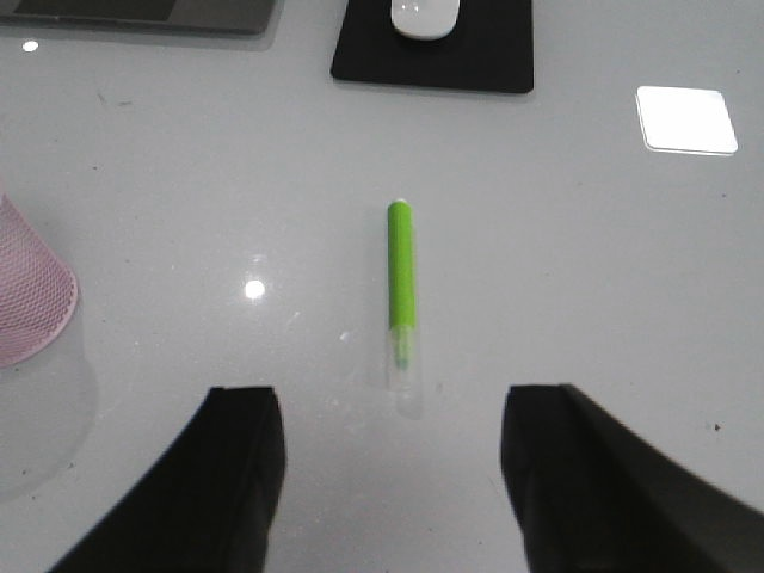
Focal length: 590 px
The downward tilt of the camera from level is 59 degrees.
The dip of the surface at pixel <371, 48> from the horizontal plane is 0 degrees.
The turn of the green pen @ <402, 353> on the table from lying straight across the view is 90 degrees.
